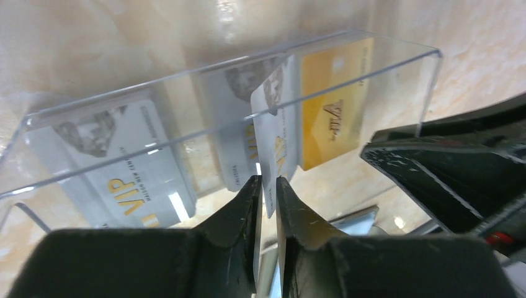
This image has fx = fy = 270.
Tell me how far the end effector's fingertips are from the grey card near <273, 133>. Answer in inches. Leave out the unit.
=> 1.1
